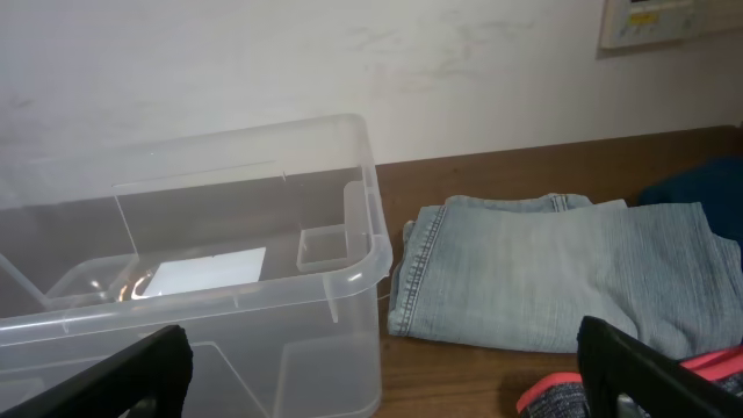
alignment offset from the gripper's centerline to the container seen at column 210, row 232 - left 198 millimetres, down 151 millimetres
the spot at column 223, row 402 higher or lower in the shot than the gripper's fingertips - lower
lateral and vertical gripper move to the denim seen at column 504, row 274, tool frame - right 110 millimetres, down 107 millimetres
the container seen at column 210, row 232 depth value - 467 millimetres
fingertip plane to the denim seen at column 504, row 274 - 186 millimetres
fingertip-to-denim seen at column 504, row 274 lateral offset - right 110 millimetres
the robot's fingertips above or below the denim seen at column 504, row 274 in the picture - below
